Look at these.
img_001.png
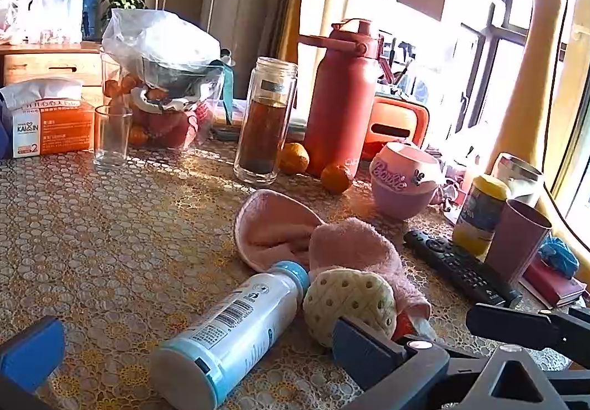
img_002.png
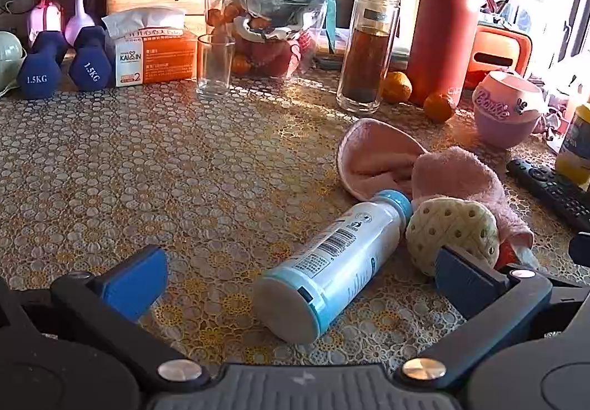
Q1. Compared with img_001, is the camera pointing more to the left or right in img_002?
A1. Left.

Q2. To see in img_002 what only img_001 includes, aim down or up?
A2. Up.

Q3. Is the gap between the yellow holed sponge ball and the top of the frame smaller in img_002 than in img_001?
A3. Yes.

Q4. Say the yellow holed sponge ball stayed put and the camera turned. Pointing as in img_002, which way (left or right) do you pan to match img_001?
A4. Right.

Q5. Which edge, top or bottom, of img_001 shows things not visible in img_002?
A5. Top.

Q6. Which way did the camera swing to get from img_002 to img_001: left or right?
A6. Right.

